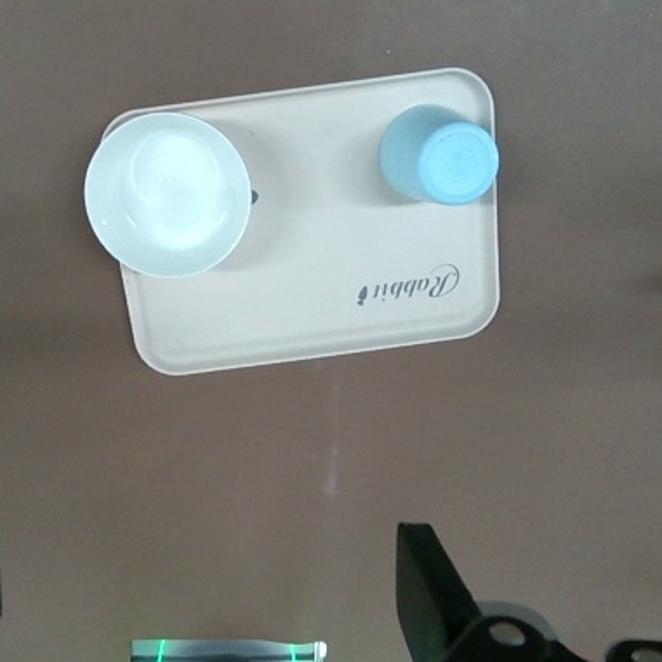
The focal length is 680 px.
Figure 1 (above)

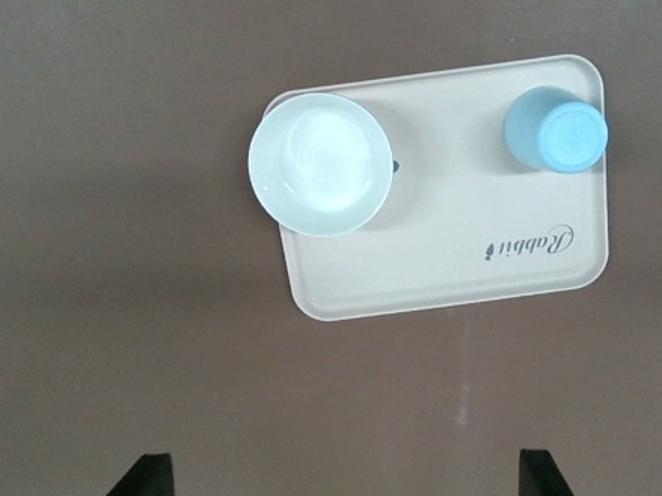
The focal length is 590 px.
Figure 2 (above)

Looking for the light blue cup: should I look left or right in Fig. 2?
right
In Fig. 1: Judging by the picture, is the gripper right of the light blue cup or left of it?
left
